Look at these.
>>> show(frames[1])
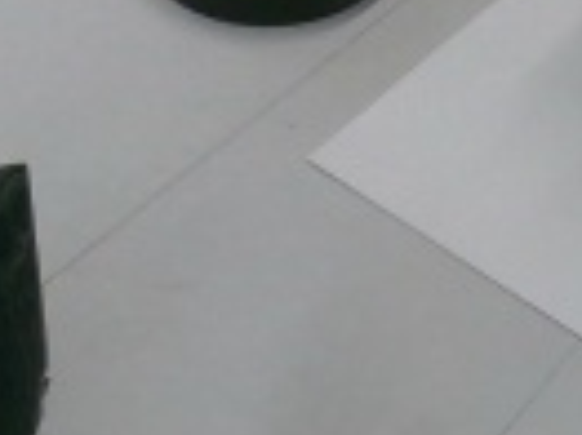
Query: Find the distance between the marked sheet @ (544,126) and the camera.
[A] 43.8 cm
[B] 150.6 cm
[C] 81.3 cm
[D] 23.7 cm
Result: D
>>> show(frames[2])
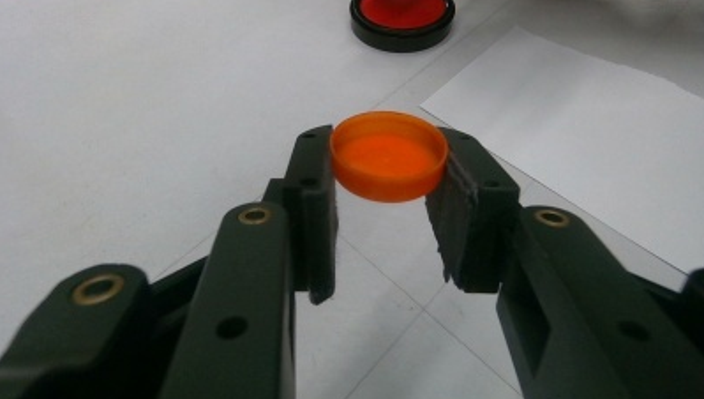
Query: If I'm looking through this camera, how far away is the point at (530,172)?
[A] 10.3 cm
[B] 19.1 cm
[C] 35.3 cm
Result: B
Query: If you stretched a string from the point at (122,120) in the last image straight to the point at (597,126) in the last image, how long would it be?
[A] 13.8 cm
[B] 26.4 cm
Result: B
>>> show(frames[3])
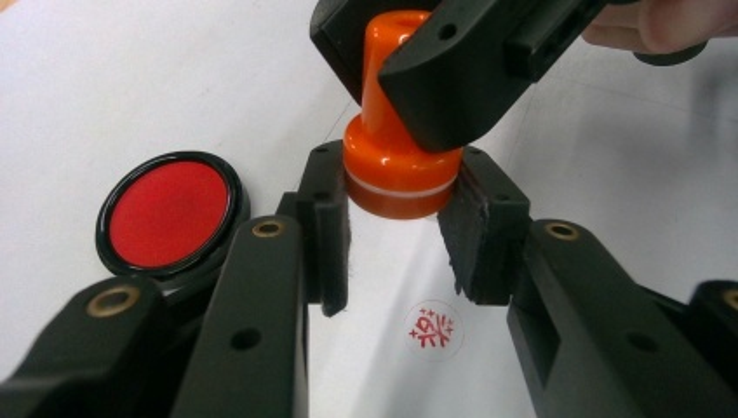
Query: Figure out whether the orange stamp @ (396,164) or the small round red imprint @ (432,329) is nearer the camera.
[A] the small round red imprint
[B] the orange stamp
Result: B
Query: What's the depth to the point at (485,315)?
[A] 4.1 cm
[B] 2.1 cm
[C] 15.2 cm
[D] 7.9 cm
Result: C
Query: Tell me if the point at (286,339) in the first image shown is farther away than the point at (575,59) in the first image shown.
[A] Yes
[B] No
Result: B
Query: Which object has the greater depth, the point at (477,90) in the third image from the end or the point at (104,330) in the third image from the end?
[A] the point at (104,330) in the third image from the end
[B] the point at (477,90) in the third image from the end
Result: B
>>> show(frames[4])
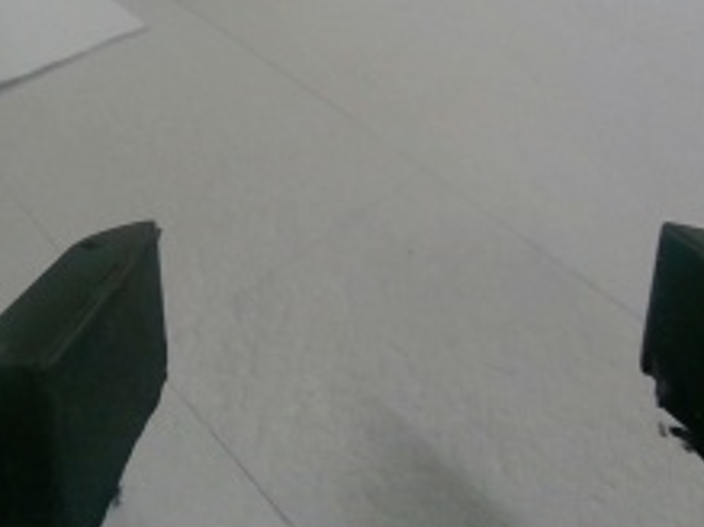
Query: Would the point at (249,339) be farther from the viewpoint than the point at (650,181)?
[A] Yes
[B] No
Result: B
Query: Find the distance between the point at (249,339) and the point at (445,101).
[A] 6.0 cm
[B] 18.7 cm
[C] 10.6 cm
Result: C
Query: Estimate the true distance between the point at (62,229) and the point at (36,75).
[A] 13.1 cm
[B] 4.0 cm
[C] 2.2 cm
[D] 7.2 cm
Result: D
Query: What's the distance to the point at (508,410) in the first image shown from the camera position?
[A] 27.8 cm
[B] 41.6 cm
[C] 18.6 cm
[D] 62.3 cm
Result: C
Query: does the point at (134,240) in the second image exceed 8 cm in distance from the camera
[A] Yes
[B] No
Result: A
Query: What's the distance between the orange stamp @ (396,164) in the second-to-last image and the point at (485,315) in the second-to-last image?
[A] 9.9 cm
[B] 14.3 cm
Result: A
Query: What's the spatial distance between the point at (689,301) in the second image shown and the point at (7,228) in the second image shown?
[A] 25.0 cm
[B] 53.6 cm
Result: A
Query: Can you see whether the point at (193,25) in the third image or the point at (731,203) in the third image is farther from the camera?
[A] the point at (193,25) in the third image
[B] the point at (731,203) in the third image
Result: A
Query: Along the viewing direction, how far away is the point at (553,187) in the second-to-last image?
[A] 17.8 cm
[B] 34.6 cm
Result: A
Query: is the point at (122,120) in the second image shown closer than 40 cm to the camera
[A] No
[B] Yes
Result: B
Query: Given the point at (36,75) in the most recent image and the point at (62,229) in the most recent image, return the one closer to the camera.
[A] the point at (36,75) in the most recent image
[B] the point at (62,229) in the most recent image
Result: B
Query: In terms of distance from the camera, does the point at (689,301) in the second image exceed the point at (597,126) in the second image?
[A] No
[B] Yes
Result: A
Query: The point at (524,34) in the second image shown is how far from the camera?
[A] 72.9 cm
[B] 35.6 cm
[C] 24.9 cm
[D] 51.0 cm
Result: C
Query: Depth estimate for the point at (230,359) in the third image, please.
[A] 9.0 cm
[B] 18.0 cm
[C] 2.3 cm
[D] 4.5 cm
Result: D
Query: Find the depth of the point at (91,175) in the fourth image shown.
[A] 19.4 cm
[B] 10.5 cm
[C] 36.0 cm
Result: A
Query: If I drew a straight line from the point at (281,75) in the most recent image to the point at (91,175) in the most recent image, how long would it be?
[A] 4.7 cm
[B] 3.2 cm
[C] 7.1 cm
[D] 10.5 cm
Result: C
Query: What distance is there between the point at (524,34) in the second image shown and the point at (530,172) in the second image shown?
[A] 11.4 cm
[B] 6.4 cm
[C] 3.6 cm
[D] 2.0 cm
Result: A
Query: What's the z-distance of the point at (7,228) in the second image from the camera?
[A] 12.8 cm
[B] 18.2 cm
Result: B
